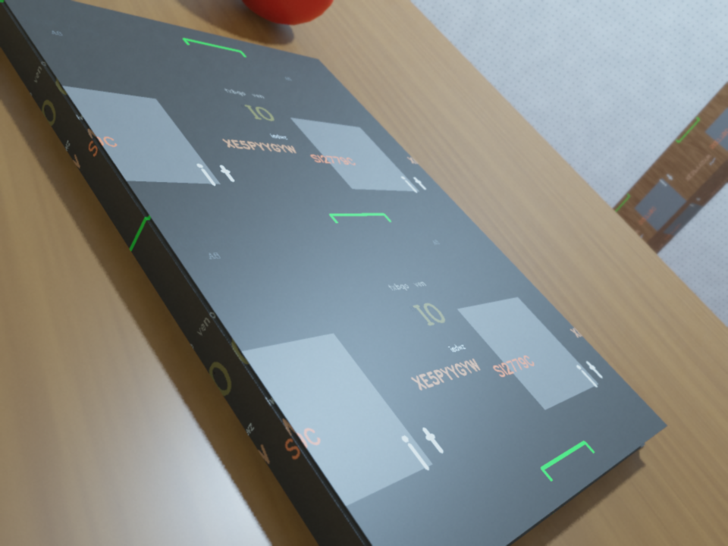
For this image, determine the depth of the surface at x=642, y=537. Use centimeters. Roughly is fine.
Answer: 23
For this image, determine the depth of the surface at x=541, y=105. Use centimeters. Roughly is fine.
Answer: 300
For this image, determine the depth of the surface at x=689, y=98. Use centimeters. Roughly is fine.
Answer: 288
